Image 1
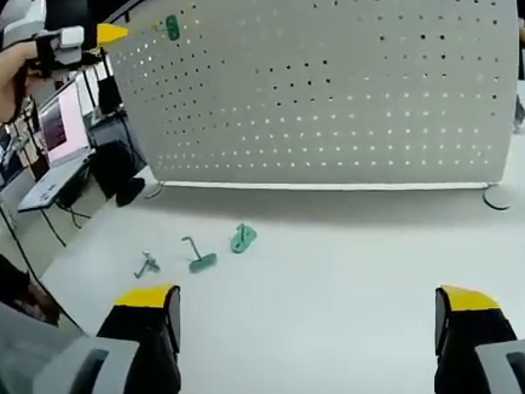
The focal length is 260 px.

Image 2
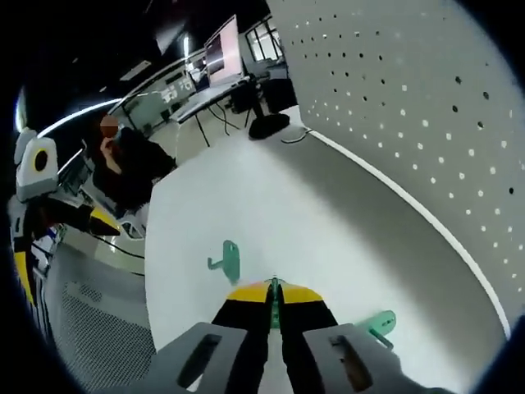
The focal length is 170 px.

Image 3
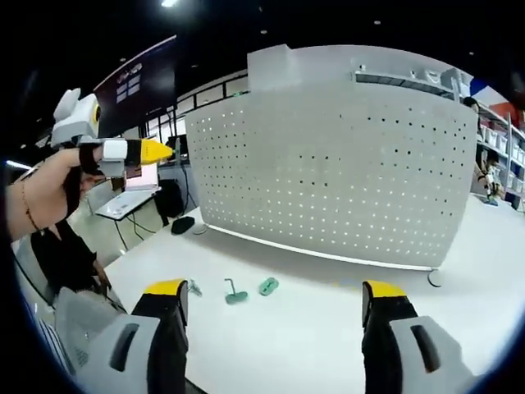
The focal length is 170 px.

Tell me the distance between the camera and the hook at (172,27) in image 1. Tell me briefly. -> Estimated at 33.2 centimetres.
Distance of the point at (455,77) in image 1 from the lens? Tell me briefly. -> Maybe 22.5 centimetres.
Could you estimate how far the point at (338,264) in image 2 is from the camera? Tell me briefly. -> About 15.2 centimetres.
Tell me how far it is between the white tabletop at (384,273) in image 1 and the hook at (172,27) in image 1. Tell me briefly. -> Roughly 47.0 centimetres.
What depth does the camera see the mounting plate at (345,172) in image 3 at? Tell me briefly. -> Approximately 29.5 centimetres.
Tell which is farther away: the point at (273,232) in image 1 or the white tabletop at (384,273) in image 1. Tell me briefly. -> I think the point at (273,232) in image 1.
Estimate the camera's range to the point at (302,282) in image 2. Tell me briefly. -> 15.1 centimetres.
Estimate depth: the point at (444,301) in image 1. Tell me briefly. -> Around 7.8 centimetres.
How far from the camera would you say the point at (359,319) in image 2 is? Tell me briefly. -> It's roughly 11.1 centimetres from the lens.
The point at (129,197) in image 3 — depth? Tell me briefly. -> I'd estimate 60.9 centimetres.
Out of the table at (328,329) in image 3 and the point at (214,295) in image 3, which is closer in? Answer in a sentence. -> It looks like the table at (328,329) in image 3 is nearer.
